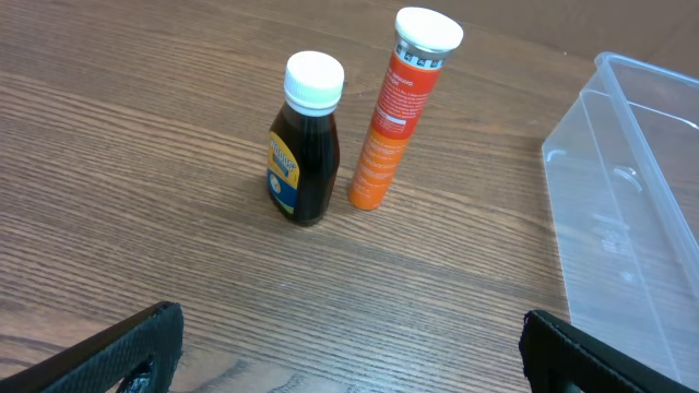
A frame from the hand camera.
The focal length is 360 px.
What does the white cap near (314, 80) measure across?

About 2.8 cm.

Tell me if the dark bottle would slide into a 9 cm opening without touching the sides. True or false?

True.

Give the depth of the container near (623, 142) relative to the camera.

About 23.9 cm.

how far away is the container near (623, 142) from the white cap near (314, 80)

About 21.5 cm.

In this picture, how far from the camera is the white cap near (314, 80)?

About 17.3 cm.

